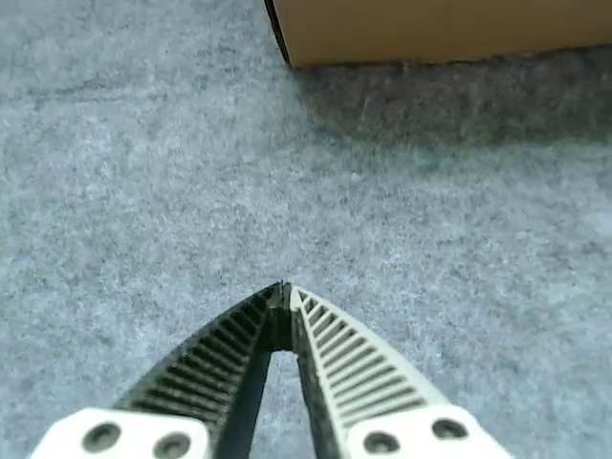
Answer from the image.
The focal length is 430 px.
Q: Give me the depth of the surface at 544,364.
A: Around 6.1 inches.
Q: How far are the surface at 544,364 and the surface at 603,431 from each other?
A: Around 1.2 inches.
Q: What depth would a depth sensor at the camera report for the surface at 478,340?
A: Around 6.2 inches.
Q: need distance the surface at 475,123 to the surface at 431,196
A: Around 1.3 inches.
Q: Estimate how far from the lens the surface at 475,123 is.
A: Around 6.7 inches.
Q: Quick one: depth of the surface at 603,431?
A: Around 5.9 inches.
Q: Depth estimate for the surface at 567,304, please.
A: Around 6.2 inches.
